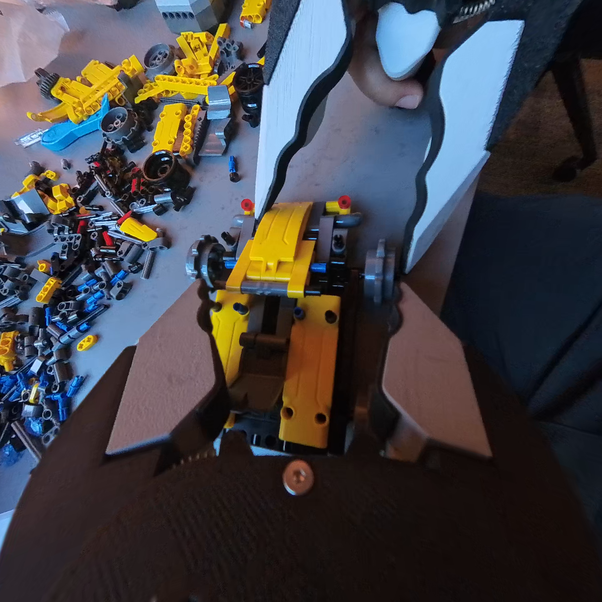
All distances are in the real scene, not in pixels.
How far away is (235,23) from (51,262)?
0.295m

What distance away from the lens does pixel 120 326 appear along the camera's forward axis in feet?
0.655

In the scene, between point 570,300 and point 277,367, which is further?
point 570,300

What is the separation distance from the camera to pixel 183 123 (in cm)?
23.5

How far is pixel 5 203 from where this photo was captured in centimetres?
24.0

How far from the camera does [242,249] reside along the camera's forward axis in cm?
14.8

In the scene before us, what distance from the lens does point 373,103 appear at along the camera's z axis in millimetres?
202

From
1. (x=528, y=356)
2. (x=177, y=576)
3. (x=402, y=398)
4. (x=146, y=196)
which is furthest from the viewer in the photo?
(x=528, y=356)

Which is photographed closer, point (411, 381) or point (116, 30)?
point (411, 381)

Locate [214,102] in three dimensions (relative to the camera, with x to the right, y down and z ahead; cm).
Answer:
(-7.5, -17.2, 21.9)

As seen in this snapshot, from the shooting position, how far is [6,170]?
278mm

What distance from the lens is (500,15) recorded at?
9.2 centimetres

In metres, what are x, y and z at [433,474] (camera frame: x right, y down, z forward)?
(0.027, 0.035, 0.052)

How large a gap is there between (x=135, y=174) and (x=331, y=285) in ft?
0.712

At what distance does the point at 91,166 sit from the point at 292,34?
241 mm

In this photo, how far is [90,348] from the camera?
0.656ft

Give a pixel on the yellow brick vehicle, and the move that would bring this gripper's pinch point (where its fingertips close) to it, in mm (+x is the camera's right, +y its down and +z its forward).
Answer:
(280,312), offset (-11, 21, -16)

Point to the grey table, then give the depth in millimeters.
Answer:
(351, 156), 195 millimeters

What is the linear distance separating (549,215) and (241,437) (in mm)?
346
